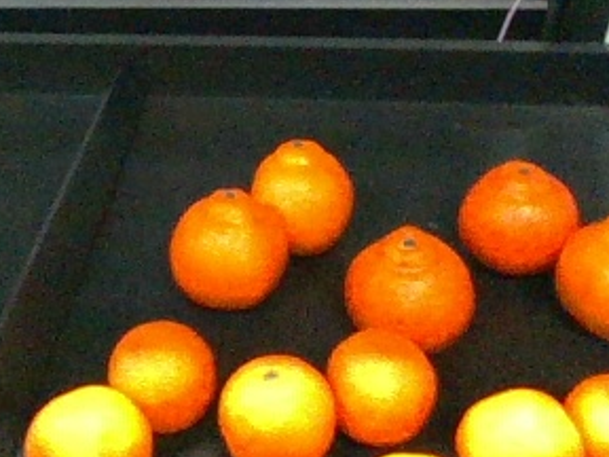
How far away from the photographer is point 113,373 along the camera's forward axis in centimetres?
59.0

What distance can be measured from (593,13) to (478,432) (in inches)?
25.04

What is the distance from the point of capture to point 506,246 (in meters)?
0.722

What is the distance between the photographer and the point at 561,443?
53.5 cm

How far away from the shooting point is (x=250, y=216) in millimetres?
692

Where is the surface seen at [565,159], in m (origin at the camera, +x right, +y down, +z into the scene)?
(0.270, -0.073, 0.915)

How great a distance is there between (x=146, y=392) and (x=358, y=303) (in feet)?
0.595

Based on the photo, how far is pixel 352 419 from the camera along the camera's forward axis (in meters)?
0.573

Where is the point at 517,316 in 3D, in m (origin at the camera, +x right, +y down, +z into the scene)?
(0.172, 0.071, 0.717)

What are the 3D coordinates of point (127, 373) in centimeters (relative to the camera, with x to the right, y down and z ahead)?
(-12.3, 10.1, 57.9)

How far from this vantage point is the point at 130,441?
52.5cm

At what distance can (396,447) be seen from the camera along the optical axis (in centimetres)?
59.2

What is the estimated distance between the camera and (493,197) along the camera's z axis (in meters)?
0.736

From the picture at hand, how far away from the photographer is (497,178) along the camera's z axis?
752 millimetres
